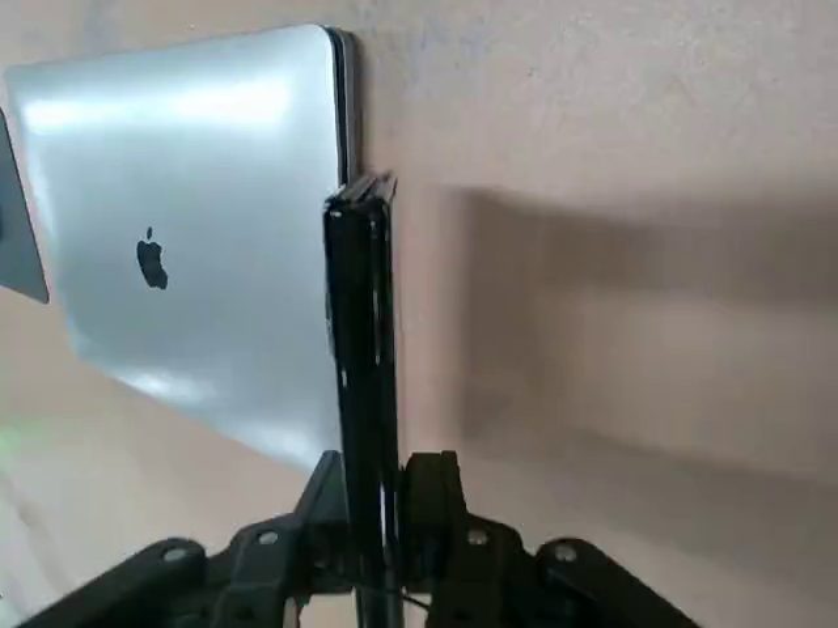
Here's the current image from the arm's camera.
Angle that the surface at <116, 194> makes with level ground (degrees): 1
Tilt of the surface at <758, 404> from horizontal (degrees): 0
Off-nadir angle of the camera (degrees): 38
